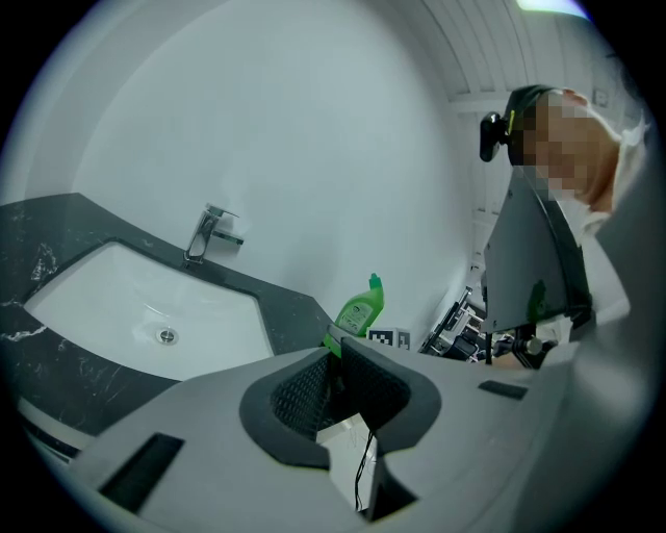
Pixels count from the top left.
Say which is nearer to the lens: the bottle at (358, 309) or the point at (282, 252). the bottle at (358, 309)
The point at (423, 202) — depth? ~97.1 cm
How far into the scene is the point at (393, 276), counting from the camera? ~108.8 cm
